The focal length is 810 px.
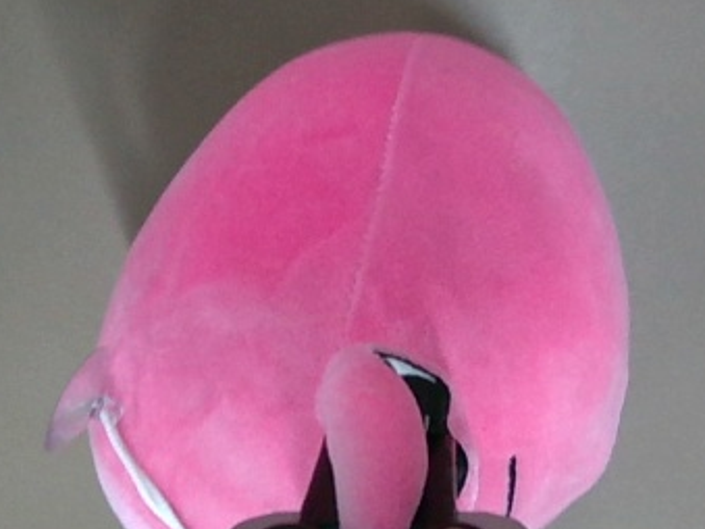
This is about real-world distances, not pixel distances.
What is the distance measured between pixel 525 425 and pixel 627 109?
16.8 centimetres

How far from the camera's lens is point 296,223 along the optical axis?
0.623 feet

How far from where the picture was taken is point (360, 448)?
135 millimetres

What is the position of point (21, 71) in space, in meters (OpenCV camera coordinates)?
(-0.121, -0.071, 0.303)

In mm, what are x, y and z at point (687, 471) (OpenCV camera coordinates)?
(147, 91, 348)

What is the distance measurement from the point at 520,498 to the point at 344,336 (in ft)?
0.180

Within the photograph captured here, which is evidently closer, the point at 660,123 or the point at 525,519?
the point at 525,519

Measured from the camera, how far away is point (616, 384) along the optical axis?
201 mm

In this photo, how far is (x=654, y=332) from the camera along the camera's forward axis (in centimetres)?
32.7

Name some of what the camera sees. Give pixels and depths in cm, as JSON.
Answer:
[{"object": "toy", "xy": [396, 246], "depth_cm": 17.7}]

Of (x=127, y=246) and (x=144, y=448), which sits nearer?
(x=144, y=448)

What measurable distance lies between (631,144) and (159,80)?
7.11 inches

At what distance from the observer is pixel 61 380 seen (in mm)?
345

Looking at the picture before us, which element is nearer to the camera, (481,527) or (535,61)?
(481,527)

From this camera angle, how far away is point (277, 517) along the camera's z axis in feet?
0.452

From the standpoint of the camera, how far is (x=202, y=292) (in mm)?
194

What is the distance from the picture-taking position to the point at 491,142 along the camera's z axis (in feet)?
0.680

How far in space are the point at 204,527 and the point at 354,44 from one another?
14.3cm
